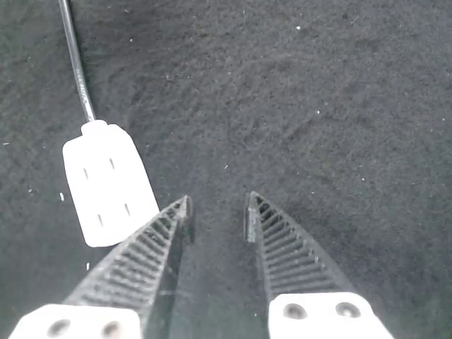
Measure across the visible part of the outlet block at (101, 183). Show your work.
True span ≈ 3.3 cm
Opposite edges: (71, 193), (144, 169)
Span in pixels = √((144 − 71)² + (193 − 169)²) = 77 px
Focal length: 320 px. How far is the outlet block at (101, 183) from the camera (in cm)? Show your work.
Depth = focal length × true span ÷ span in pixels = 320 × 3.3 ÷ 77 = 13.7 cm
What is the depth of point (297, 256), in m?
0.096
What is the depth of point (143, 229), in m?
0.104
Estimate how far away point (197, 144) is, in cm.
15.7
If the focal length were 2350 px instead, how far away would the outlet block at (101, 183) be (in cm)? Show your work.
Depth = focal length × true span ÷ span in pixels = 2350 × 3.3 ÷ 77 = 100.7 cm
